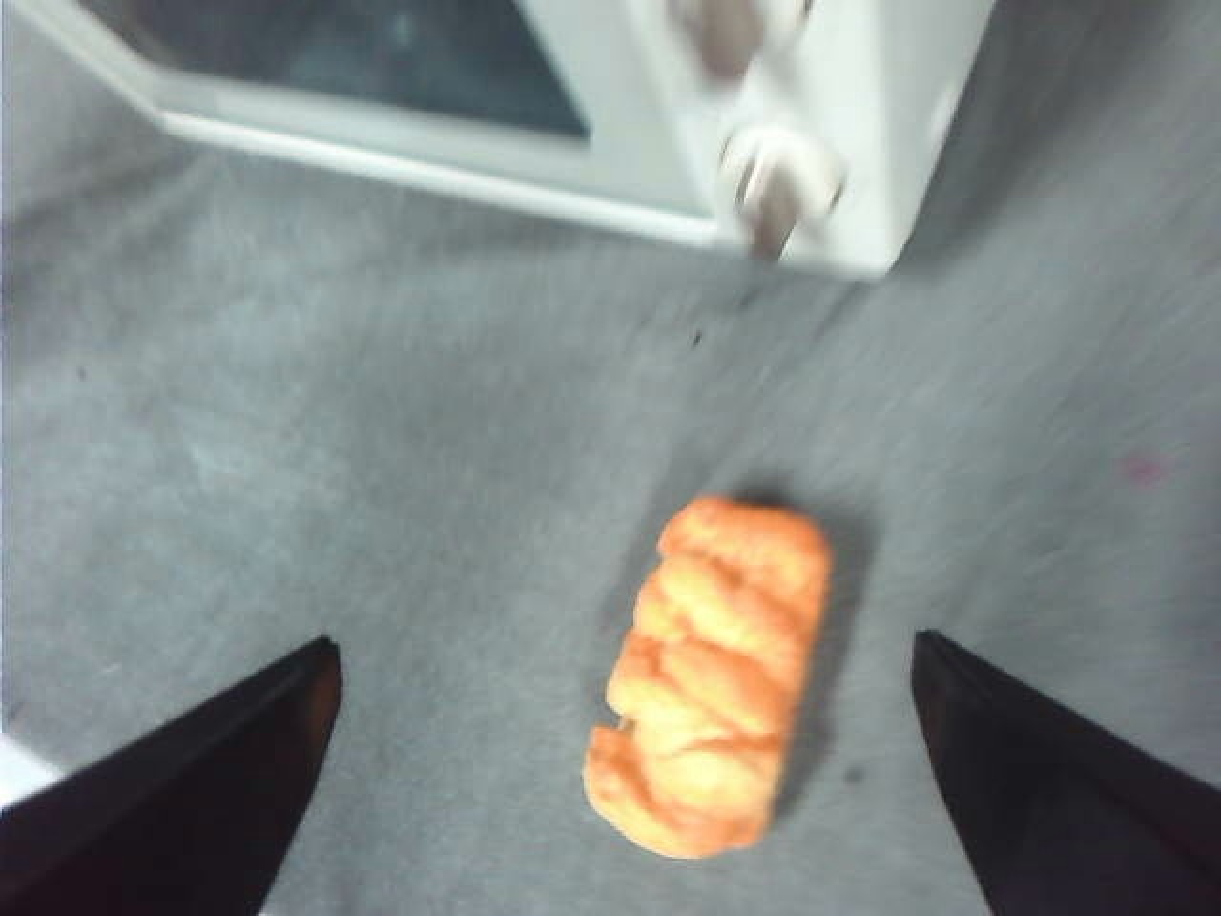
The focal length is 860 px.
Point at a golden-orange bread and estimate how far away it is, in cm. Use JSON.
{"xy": [706, 686], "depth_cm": 25.2}
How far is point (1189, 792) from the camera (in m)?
0.079
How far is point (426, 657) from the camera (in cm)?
32.6
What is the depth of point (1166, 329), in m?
0.285
